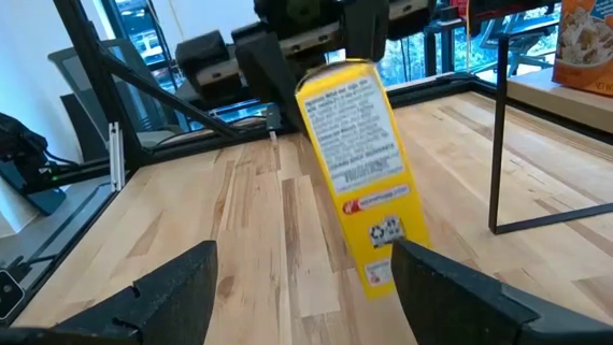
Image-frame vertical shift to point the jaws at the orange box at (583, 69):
up
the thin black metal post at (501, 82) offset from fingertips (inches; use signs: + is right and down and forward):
(6.5, -1.7, 7.4)
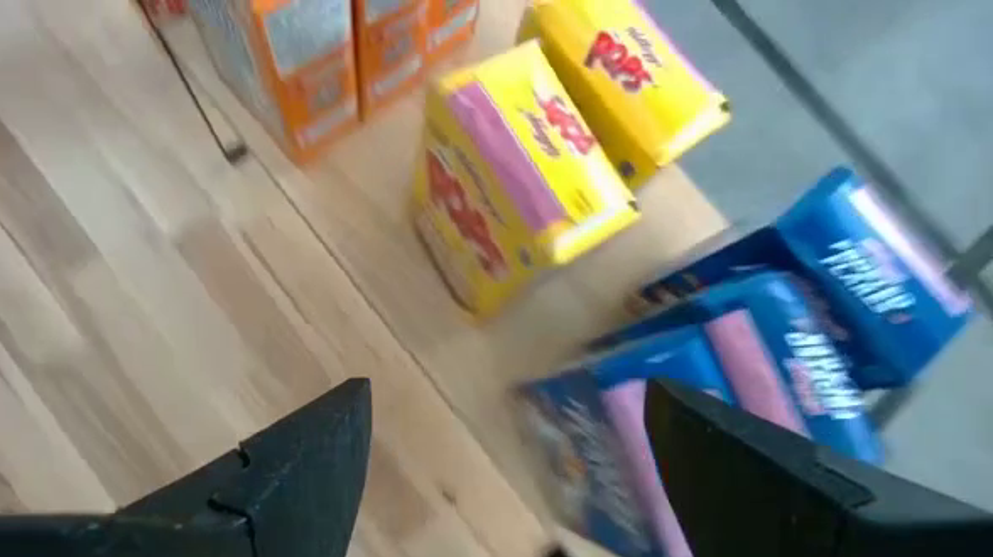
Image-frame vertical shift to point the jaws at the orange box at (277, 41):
up
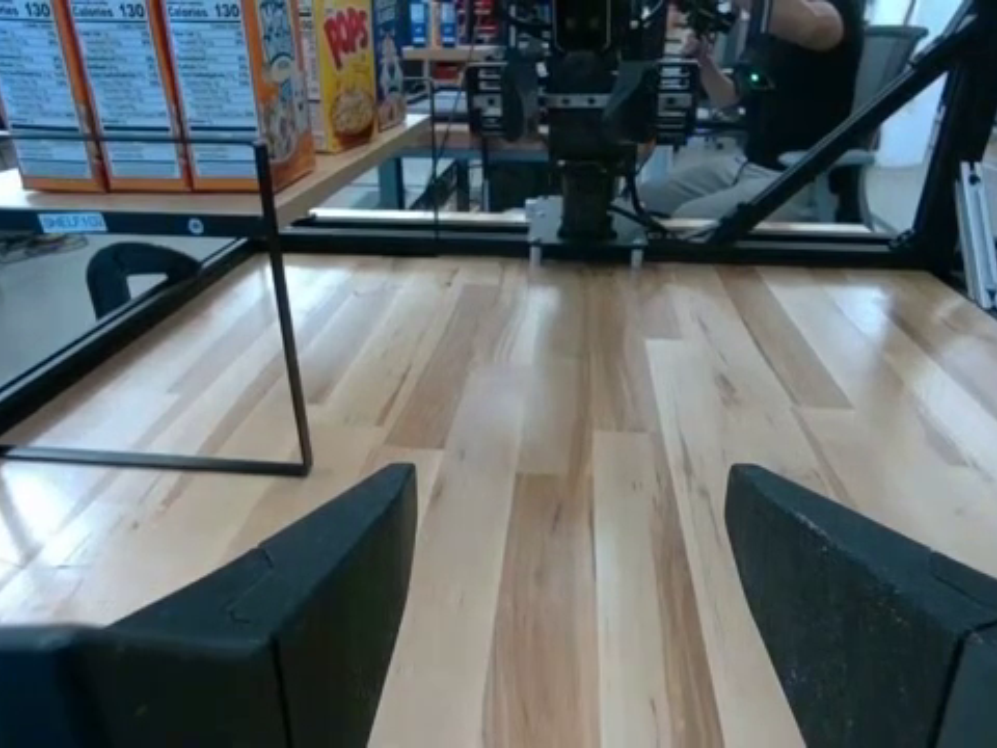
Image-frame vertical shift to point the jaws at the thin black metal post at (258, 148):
up
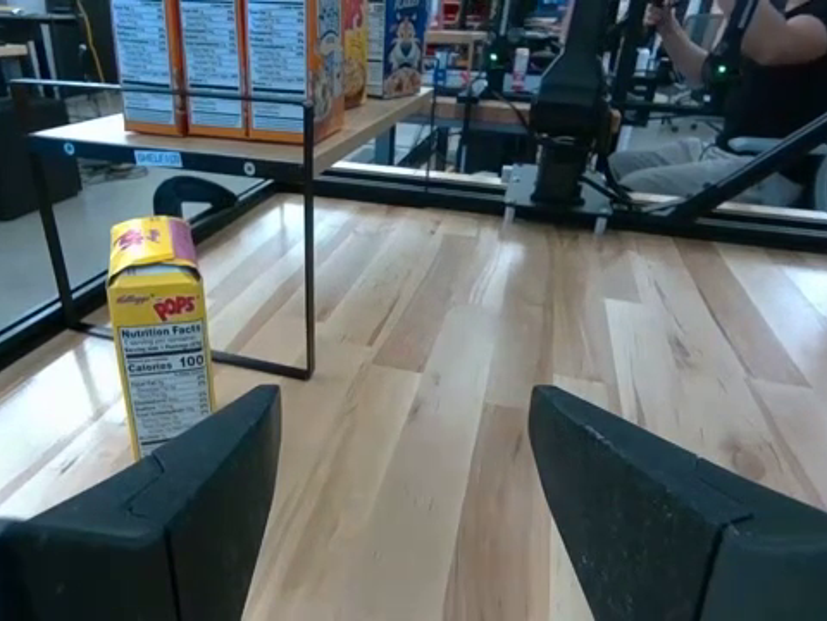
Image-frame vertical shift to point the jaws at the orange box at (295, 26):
up
